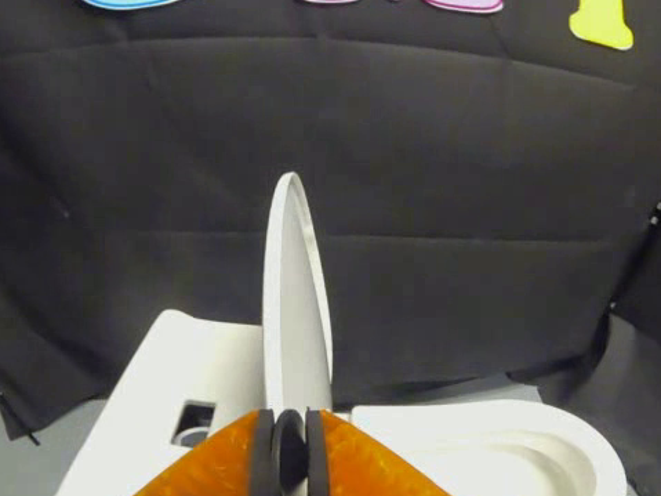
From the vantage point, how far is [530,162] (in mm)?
823

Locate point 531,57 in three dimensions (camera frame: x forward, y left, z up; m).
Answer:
(0.707, -0.392, 0.404)

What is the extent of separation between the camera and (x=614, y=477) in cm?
45.7

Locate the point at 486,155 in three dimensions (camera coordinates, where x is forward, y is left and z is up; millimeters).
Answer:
(810, -306, 201)

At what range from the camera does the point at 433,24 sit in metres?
0.672

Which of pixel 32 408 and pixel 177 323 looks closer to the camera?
pixel 177 323

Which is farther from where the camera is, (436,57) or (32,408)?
(32,408)

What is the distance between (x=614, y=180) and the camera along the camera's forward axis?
85.8 cm

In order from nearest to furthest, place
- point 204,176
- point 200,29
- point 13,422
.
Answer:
point 200,29 < point 204,176 < point 13,422

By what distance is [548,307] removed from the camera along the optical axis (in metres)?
1.042

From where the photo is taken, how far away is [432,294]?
0.984 meters

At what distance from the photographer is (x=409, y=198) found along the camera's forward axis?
2.789 feet

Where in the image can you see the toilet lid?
[296, 301]

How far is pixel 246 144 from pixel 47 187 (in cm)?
43.6

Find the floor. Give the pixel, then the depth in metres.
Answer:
[20,488], 0.863 metres

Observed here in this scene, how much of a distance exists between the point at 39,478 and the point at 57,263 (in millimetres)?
780

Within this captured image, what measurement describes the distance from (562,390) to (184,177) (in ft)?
4.578

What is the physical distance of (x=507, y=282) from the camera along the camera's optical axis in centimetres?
98.2

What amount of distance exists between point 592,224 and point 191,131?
0.904 metres
